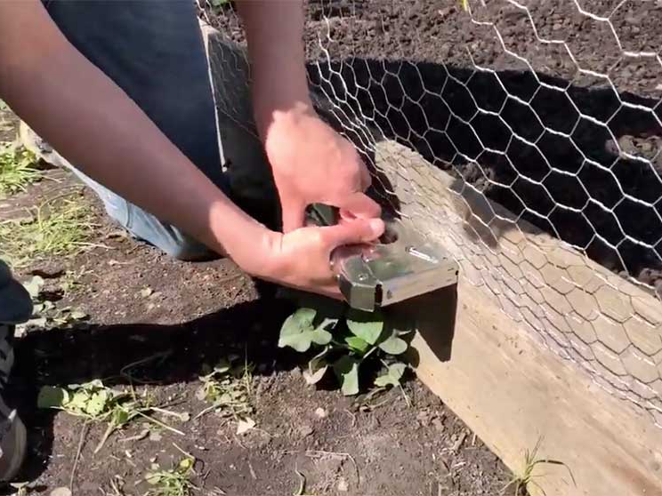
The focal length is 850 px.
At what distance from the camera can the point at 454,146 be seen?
142 centimetres

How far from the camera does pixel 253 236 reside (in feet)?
3.05

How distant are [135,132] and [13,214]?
0.90 meters

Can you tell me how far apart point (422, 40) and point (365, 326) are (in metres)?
0.79

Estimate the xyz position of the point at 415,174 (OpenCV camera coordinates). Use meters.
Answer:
(0.12, -0.10, 1.19)

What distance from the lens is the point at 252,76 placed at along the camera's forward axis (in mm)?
1047

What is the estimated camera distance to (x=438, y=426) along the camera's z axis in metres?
1.17

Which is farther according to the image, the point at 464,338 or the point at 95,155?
the point at 464,338

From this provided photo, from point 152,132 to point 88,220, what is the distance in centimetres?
80

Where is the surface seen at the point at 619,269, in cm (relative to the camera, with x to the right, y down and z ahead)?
(41, 3, 120)

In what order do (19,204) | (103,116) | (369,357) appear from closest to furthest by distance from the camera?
(103,116) < (369,357) < (19,204)

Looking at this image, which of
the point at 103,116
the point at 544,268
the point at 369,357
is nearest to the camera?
the point at 103,116

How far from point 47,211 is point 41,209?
0.01 meters

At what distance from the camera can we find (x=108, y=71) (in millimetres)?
1265

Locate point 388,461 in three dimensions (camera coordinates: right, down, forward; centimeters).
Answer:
(8, 29, 113)

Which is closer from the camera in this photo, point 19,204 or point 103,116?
point 103,116

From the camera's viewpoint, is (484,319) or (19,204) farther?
(19,204)

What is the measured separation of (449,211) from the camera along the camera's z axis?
1145 millimetres

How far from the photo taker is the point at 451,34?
175 cm

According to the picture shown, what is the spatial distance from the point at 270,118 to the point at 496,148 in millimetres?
566

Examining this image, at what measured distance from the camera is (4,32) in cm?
81

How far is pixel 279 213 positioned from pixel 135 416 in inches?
15.7

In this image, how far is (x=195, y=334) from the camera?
52.4 inches
